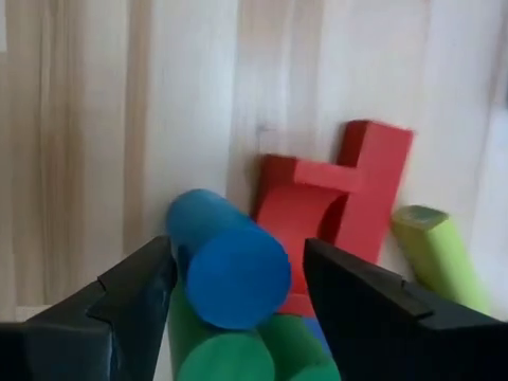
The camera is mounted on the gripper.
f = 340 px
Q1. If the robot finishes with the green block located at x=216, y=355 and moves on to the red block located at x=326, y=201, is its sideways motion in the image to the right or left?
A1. right

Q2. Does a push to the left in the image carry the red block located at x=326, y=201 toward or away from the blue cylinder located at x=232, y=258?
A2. toward

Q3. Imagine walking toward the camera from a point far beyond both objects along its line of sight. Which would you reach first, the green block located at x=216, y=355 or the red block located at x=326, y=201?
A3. the red block

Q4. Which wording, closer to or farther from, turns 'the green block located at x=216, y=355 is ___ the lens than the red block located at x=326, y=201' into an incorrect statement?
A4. farther from

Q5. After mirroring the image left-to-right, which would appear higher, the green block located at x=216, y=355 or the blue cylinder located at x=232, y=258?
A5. the blue cylinder

